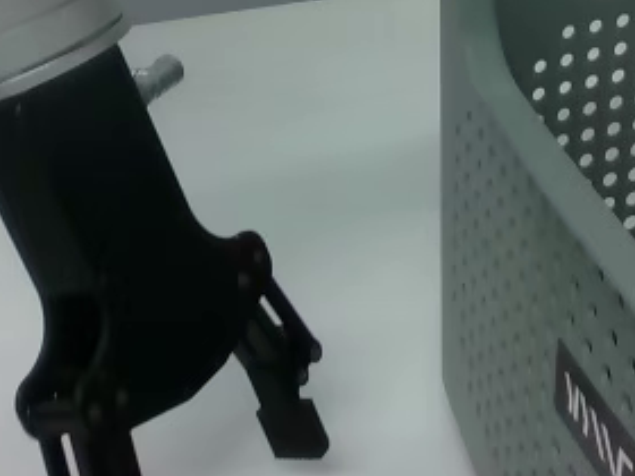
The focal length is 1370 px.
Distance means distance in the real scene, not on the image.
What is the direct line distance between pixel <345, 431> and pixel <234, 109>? About 23 cm
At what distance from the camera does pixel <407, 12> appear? About 74 cm
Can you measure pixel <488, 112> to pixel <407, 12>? About 38 cm
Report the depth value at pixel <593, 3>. About 45 cm
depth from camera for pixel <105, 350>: About 34 cm
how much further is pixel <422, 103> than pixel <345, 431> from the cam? About 18 cm
